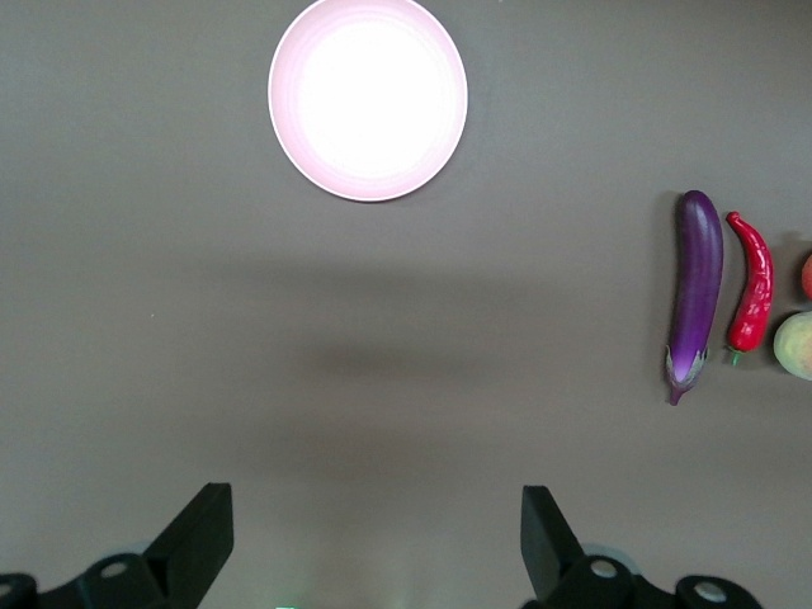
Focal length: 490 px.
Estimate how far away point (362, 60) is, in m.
0.493
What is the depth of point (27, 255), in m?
0.539
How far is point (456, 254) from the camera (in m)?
0.549
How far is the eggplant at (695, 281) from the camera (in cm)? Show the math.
Actual size: about 22.3 cm
Opposite edges: (688, 390), (702, 193)
Size in pixels = sqrt((702 - 688)^2 + (390 - 193)^2) = 197 px
Depth = focal length * actual size / size in pixels = 490 * 22.3 / 197 = 55.5 cm
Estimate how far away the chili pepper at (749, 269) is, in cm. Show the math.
Actual size: about 14.1 cm
Opposite edges: (749, 224), (751, 349)
Size in pixels = sqrt((751 - 749)^2 + (349 - 224)^2) = 125 px
Depth = focal length * actual size / size in pixels = 490 * 14.1 / 125 = 55.3 cm
